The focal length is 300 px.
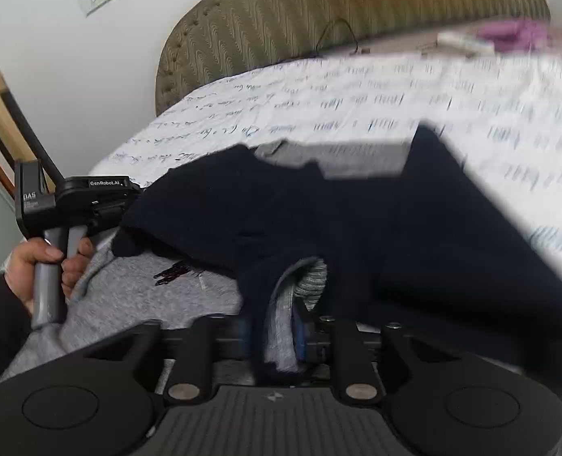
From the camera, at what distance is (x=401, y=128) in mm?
264

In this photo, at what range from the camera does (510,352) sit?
9.6 cm

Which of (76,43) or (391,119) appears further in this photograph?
(76,43)

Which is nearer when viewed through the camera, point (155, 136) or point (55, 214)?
point (55, 214)

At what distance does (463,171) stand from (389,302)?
12.4 cm

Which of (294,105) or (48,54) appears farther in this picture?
(48,54)

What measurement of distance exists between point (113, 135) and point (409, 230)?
3.397 feet

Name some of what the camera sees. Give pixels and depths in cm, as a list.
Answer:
- garment [399, 225]: 16.4 cm

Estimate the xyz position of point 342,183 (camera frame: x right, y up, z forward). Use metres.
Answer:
(0.046, 0.034, 0.223)

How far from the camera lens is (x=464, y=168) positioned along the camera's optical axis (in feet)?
0.643

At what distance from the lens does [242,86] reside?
0.580m

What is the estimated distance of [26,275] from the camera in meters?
0.213

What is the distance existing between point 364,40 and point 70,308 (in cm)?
109.8

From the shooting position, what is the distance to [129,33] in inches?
28.81

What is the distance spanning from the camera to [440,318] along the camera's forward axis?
0.131m

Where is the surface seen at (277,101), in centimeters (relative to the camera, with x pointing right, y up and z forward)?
(-0.5, 19.8, 44.1)

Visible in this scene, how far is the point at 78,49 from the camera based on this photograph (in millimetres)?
702

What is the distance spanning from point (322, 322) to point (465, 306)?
0.270 ft
